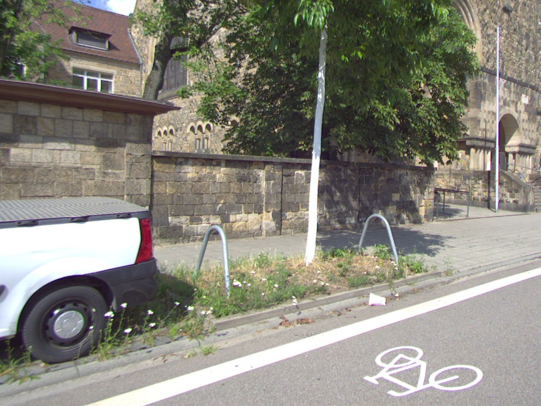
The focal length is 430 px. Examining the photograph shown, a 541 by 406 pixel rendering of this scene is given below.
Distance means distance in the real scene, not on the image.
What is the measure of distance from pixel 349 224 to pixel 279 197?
250cm

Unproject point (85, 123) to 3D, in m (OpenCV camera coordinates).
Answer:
(-3.10, -1.29, 7.35)

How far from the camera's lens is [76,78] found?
35.5 metres

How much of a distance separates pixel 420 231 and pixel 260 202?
14.7ft

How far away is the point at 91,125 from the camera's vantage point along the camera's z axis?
739 cm

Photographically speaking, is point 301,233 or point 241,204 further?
point 301,233

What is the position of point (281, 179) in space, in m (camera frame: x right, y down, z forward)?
(0.26, -0.52, 9.79)

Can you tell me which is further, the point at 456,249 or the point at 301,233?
the point at 301,233

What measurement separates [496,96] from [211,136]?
1551 cm

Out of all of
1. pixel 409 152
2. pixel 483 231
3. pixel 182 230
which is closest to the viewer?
pixel 182 230

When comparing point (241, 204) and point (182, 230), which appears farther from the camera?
point (241, 204)

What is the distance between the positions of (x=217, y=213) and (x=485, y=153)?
57.9ft

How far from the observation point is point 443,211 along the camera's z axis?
16.6m

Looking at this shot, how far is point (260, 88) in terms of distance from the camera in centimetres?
1230

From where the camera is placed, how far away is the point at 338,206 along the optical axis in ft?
35.9

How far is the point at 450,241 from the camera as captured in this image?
9639mm

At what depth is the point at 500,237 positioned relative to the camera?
34.4 feet

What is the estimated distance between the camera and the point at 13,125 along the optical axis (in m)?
6.78

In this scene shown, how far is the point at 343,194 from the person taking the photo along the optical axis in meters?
11.0

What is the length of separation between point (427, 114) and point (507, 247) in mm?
4557

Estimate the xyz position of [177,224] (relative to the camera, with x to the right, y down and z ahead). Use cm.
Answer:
(-180, 40, 847)

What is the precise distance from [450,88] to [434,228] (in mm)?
4024

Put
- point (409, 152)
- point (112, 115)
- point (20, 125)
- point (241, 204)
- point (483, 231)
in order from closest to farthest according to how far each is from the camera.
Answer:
point (20, 125) → point (112, 115) → point (241, 204) → point (483, 231) → point (409, 152)
